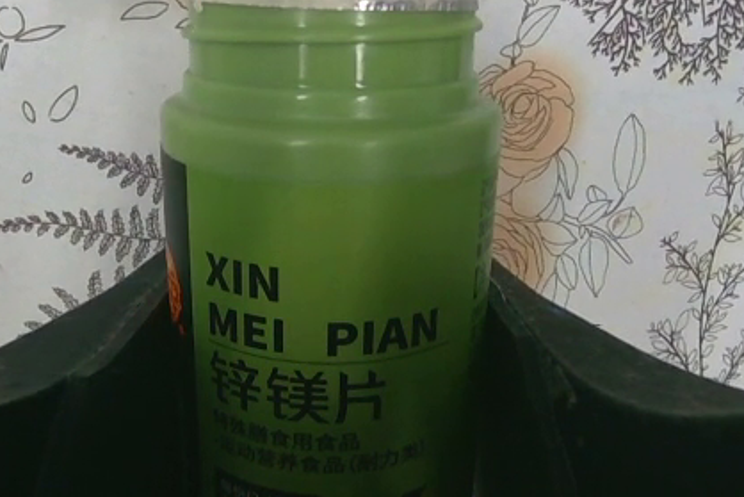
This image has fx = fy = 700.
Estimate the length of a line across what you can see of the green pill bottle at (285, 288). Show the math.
Actual size: about 4.5 cm
Opposite edges: (169, 288), (486, 288)
Apparent size = 486 - 169 = 317 px
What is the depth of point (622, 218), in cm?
18.0
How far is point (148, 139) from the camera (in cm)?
16.2
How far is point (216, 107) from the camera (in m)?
0.086
